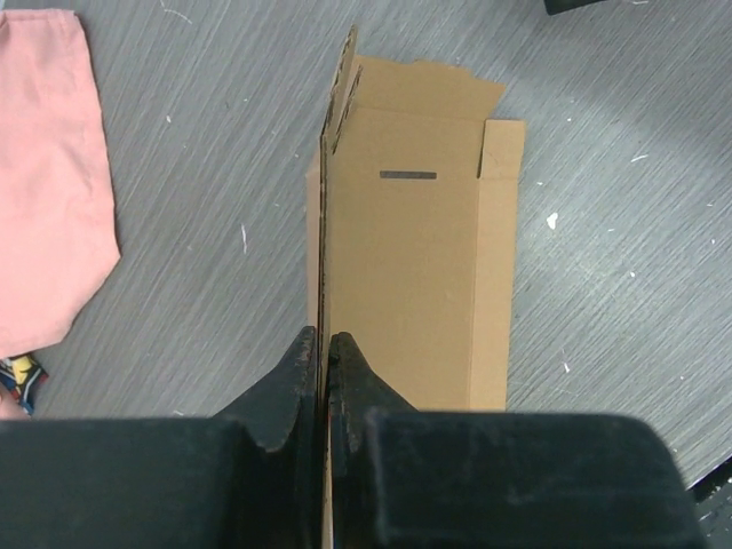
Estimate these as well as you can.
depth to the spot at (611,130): 33.6 centimeters
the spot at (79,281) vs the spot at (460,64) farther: the spot at (79,281)
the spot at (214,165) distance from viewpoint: 41.2 centimeters
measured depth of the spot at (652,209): 33.7 centimeters
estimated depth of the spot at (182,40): 40.1 centimeters
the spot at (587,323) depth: 35.8 centimeters
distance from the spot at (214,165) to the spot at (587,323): 31.6 centimeters
